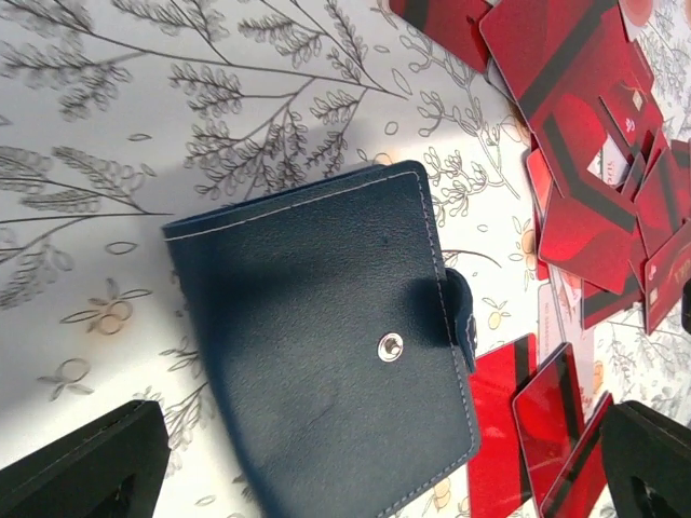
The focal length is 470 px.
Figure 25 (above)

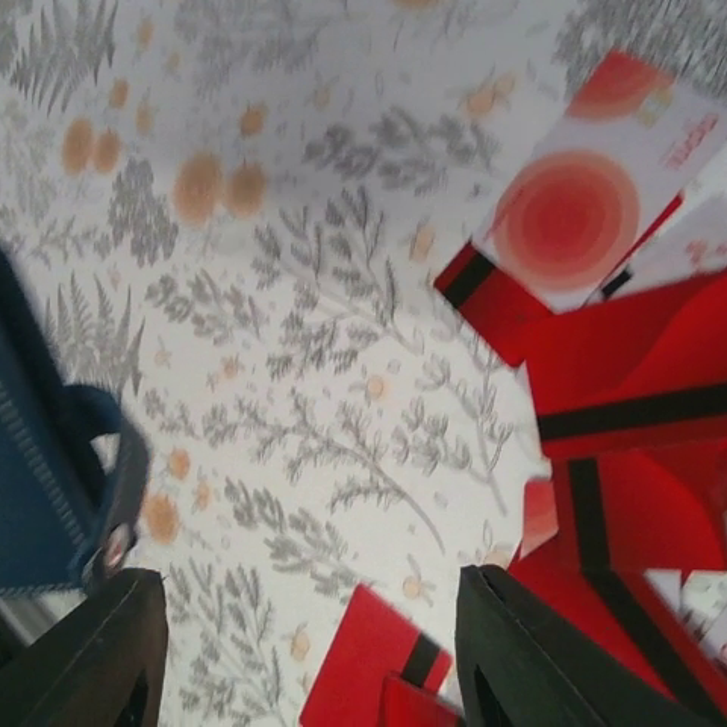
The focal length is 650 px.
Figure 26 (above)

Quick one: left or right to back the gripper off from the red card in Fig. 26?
Left.
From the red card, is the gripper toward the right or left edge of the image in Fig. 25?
Left.
